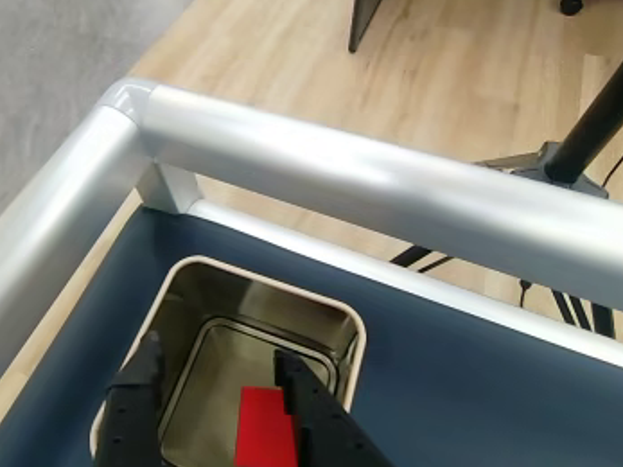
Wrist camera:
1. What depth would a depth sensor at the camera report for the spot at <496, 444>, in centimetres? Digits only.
22.4
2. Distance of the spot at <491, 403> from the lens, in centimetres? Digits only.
23.0
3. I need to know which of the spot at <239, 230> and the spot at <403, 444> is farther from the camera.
spot at <239, 230>
